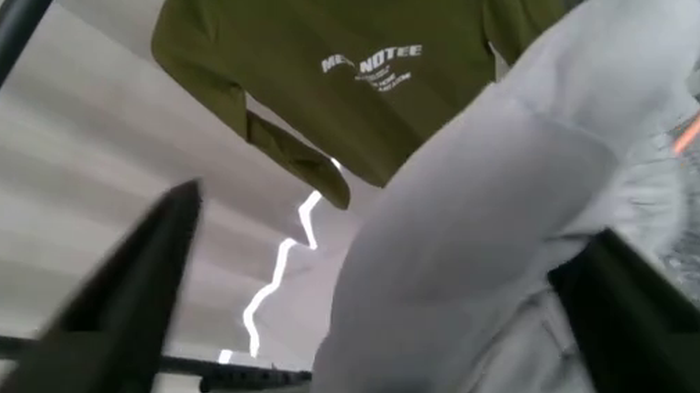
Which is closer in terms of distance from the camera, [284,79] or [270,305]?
[284,79]

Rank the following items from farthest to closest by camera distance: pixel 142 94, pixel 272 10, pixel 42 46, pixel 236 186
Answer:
pixel 236 186 → pixel 142 94 → pixel 42 46 → pixel 272 10

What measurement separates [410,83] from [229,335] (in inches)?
45.83

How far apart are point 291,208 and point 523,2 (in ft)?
3.649

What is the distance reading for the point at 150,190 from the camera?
1132 mm

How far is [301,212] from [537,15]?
1142mm

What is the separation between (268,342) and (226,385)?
3.108 ft

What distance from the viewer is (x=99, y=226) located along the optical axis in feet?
3.527

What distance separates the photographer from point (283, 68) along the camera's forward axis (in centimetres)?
59.1

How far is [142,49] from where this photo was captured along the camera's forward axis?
3.248 ft

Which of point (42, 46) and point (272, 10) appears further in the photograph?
point (42, 46)

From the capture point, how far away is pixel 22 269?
0.981 m

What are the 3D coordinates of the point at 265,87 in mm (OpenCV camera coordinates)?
(-117, -150, 619)

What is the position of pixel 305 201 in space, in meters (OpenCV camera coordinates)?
(-0.156, 0.017, 1.568)

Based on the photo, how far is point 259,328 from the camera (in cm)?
156.1

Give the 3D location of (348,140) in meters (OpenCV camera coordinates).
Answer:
(-0.003, -0.090, 0.731)

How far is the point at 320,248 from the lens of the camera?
5.095ft

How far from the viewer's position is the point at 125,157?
41.57 inches

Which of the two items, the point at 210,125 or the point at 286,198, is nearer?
the point at 210,125

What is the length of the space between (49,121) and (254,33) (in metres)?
0.642

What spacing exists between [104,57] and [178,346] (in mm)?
836

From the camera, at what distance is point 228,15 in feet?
1.696

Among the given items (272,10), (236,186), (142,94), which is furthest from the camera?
(236,186)
